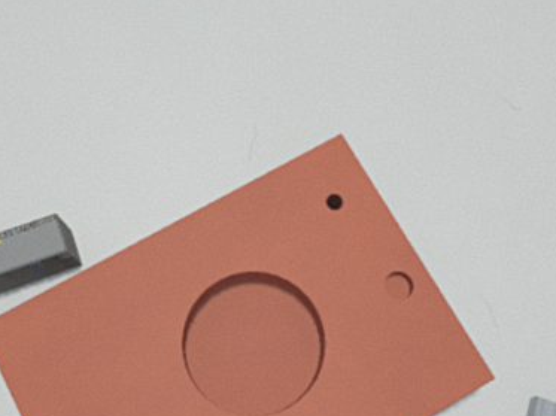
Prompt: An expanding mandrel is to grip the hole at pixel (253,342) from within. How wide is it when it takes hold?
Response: around 5.2cm

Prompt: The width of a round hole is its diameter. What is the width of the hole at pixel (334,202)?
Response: around 0.7cm

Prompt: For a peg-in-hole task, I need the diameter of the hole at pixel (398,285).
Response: around 1.1cm

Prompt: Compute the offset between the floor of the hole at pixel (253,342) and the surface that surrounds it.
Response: around 2.0cm

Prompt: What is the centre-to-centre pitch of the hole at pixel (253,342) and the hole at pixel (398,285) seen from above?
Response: around 5.7cm

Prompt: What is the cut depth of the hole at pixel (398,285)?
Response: around 0.7cm

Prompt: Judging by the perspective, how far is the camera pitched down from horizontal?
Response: around 74°

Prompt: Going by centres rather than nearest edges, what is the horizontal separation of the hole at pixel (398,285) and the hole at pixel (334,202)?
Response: around 3.9cm

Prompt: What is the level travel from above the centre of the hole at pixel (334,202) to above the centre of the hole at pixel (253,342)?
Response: around 6.1cm

